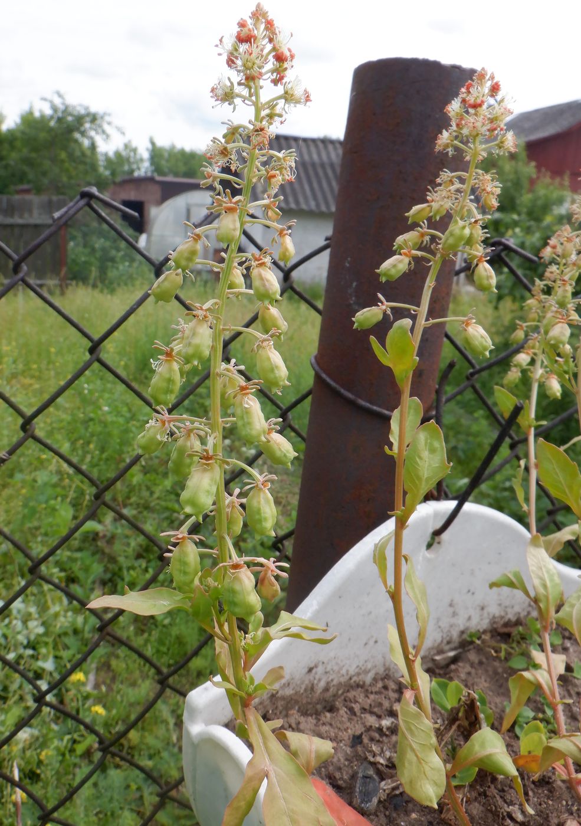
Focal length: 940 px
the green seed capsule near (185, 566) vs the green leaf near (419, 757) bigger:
The green leaf.
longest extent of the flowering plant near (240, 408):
22 cm.
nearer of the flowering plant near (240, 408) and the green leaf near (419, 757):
The flowering plant.
